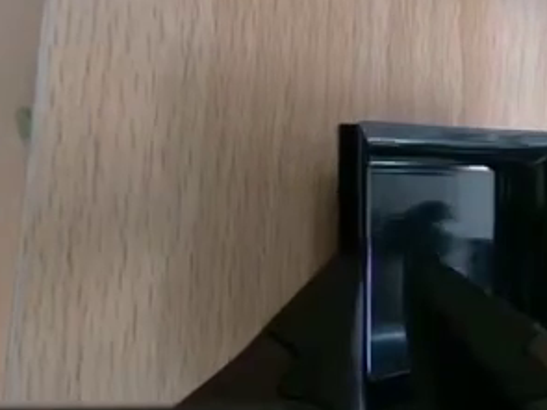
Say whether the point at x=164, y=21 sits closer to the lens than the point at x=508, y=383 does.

no

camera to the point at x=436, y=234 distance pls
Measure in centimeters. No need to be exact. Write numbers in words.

twelve centimetres

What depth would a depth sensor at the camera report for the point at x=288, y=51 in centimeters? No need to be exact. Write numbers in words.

thirteen centimetres

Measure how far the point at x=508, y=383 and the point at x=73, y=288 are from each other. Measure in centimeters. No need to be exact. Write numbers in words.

eight centimetres

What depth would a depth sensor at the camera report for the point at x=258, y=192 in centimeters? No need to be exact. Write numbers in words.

thirteen centimetres

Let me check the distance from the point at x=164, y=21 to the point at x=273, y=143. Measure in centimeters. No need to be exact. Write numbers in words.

three centimetres

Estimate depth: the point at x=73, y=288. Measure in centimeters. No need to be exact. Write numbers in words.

twelve centimetres

